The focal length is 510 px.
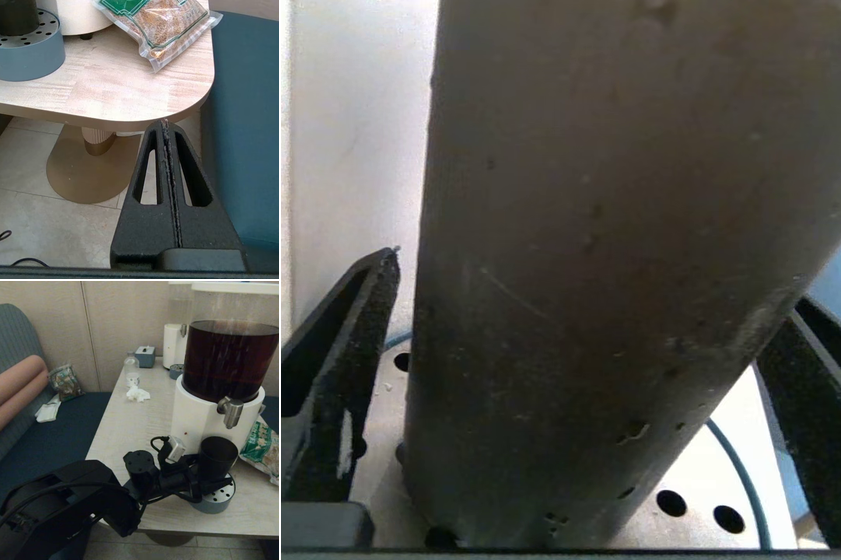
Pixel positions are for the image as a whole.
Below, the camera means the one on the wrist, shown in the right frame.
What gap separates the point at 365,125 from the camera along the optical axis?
0.102 m

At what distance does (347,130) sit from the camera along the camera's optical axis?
9.6 cm

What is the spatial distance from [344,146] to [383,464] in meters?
0.078

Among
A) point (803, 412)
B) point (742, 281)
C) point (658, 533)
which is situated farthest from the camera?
point (658, 533)

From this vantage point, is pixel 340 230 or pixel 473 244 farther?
pixel 340 230

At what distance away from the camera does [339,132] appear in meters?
0.094

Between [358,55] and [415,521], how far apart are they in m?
0.099

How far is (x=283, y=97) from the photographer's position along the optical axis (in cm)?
7.6

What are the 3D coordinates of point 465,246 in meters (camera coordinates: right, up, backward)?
(-0.012, 0.004, -0.064)

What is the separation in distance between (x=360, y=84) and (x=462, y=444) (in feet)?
0.231

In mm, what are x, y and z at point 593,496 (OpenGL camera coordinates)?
(6, -37, -87)

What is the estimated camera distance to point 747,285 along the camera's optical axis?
0.064 meters

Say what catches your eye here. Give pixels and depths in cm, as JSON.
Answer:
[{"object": "cup", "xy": [612, 233], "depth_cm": 5.6}]

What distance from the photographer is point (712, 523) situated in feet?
0.440

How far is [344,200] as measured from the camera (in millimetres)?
103

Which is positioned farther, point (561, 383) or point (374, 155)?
point (374, 155)

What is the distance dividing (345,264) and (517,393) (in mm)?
58

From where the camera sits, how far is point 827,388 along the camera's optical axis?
8.4cm
